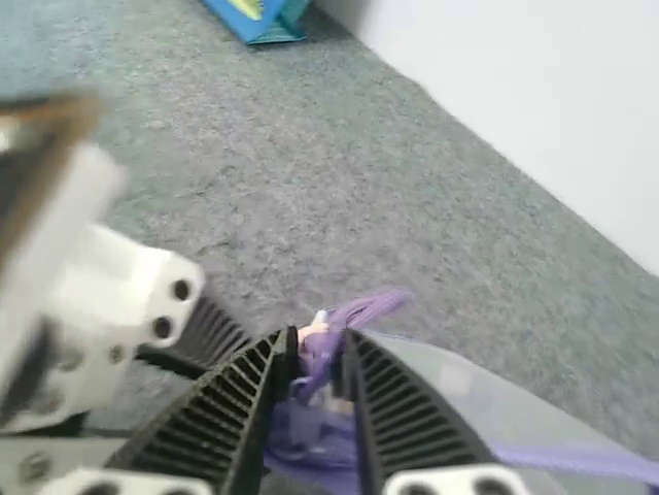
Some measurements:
<question>What's the depth of the spot at column 143, row 232 in this frame?</question>
<answer>33.3 cm.</answer>
<question>Need depth of the spot at column 258, row 47 from the camera.</question>
<answer>51.0 cm.</answer>
<question>Estimate the distance from the camera to the spot at column 431, row 177.</question>
<answer>45.4 cm.</answer>
<question>Please estimate how far the spot at column 522, row 383 lies from the spot at column 258, row 47.</question>
<answer>42.3 cm.</answer>
<question>The spot at column 522, row 383: less than 20 cm from camera? Reply YES or NO.</question>
<answer>NO.</answer>
<question>Estimate the camera's range to the spot at column 551, row 416.</question>
<answer>31.6 cm.</answer>
